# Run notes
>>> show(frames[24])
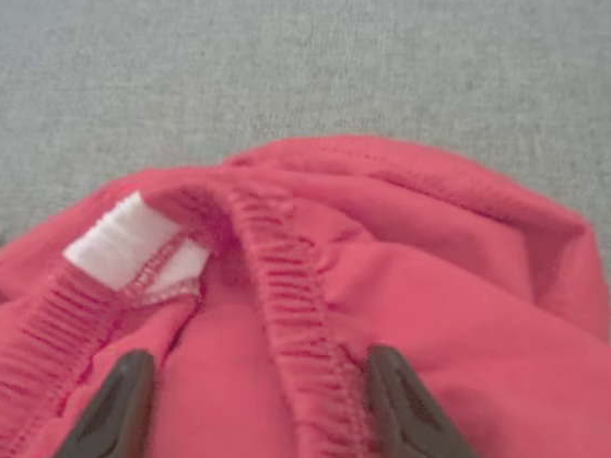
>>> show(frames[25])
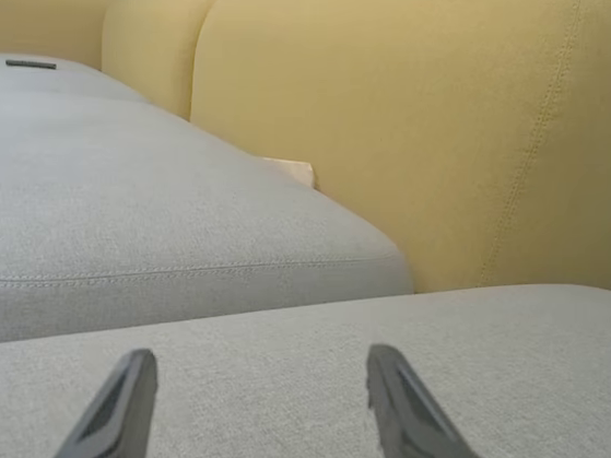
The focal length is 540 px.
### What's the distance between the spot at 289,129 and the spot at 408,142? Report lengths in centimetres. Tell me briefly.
Close to 34.9 centimeters.

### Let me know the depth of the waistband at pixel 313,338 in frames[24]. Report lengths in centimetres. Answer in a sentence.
The camera is 9.6 centimeters from the waistband at pixel 313,338 in frames[24].

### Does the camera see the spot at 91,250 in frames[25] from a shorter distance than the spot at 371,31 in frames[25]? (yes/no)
yes

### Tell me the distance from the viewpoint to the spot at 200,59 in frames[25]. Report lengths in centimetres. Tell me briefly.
Close to 151.3 centimeters.

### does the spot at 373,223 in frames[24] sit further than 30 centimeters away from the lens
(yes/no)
no

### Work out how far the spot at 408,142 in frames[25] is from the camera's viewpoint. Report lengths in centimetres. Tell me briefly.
Depth: 79.2 centimeters.

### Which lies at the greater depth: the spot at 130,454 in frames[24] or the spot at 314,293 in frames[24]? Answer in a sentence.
The more distant is the spot at 314,293 in frames[24].

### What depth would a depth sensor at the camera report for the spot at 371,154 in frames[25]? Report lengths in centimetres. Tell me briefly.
Around 86.3 centimeters.

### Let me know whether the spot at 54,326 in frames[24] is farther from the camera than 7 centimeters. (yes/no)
yes

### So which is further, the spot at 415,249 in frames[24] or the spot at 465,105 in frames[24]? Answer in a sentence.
I think the spot at 465,105 in frames[24].

